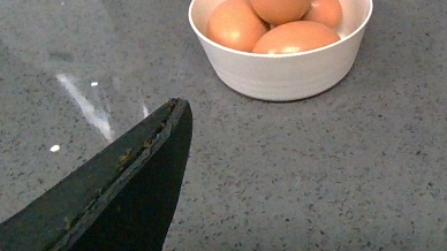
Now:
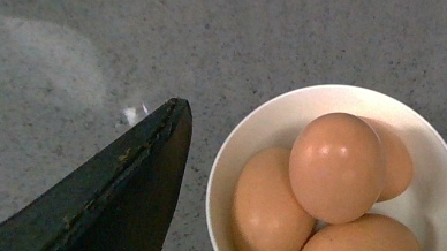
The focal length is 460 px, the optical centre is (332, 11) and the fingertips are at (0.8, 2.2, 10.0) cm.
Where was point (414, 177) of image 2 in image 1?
[343, 20]
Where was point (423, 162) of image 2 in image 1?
[350, 7]
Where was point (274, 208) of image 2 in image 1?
[238, 22]
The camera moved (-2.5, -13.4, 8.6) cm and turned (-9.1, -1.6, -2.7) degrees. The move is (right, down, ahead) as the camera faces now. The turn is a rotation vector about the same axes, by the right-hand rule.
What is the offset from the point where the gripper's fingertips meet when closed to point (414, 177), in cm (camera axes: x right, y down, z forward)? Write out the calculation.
Same point in image 1: (343, 20)
Lens distortion: small
Without the rotation = (343, 20) rotated by (9.1, 1.6, 2.7) degrees = (357, -53)
Disparity in y = -53 - 177 = -230 px
Pixels from centre = -53 - 11 = -64 px
Depth = (focal length * move down - pixels from centre * move ahead) / disparity = (460 * (-13.4) - (-64) * 8.6) / (-230) = (-6164 - (-550.4)) / (-230) = -5613.6 / (-230) = 24.4 cm
Right of the camera = (x - centre x) * depth / focal length = (414 - 332) * 24.4 / 460 = 4.3 cm
Down from the camera = (y - centre y) * depth / focal length = (177 - 11) * 24.4 / 460 = 8.8 cm
Offset = (right, down, depth) - fingertips = (4.3, 8.8, 24.4) - (0.8, 2.2, 10.0) = (3.5, 6.6, 14.4) cm
Between the fingers? no
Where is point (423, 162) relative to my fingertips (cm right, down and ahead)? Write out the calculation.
Same point in image 1: (350, 7)
Lens distortion: small
Without the rotation = (350, 7) rotated by (9.1, 1.6, 2.7) degrees = (365, -66)
Disparity in y = -66 - 162 = -228 px
Pixels from centre = -66 - 11 = -77 px
Depth = (focal length * move down - pixels from centre * move ahead) / disparity = (460 * (-13.4) - (-77) * 8.6) / (-228) = (-6164 - (-662.2)) / (-228) = -5501.8 / (-228) = 24.1 cm
Right of the camera = (x - centre x) * depth / focal length = (423 - 332) * 24.1 / 460 = 4.8 cm
Down from the camera = (y - centre y) * depth / focal length = (162 - 11) * 24.1 / 460 = 7.9 cm
Offset = (right, down, depth) - fingertips = (4.8, 7.9, 24.1) - (0.8, 2.2, 10.0) = (4.0, 5.7, 14.1) cm
Between the fingers? no
